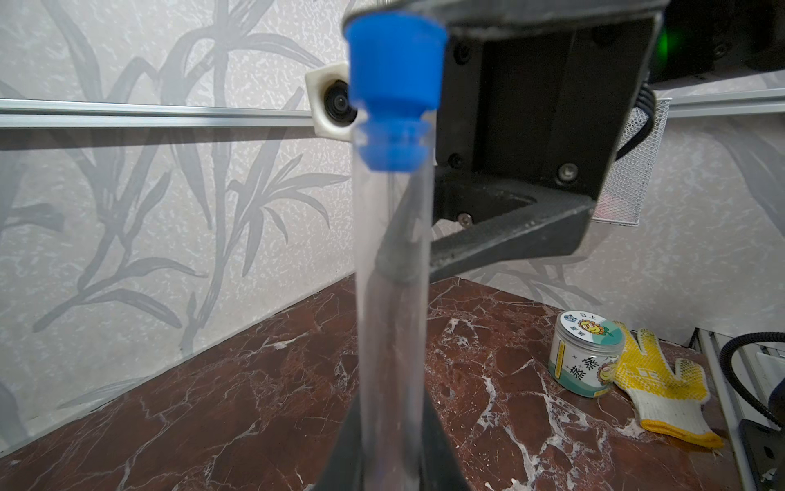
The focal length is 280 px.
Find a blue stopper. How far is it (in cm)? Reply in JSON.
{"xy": [396, 43], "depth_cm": 4.2}
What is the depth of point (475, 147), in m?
0.121
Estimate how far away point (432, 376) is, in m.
0.446
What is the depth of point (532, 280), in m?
0.701
